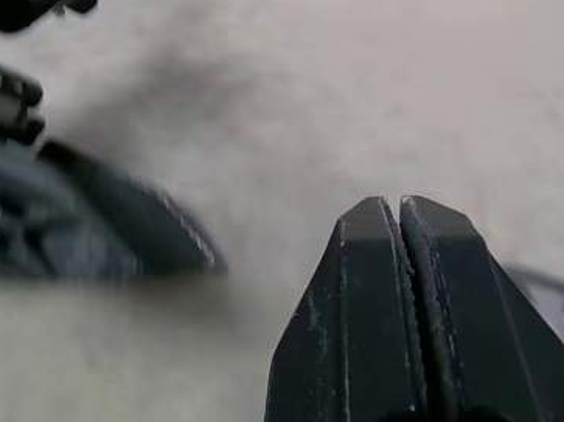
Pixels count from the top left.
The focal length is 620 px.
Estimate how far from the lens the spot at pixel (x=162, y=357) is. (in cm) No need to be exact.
18 cm
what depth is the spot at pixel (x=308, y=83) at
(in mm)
247 mm
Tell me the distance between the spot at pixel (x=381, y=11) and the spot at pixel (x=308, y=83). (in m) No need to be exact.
0.06 m
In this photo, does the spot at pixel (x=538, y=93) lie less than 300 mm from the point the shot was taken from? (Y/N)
Y
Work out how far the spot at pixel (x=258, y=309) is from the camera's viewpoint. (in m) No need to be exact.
0.19 m
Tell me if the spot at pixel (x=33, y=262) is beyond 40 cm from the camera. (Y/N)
N
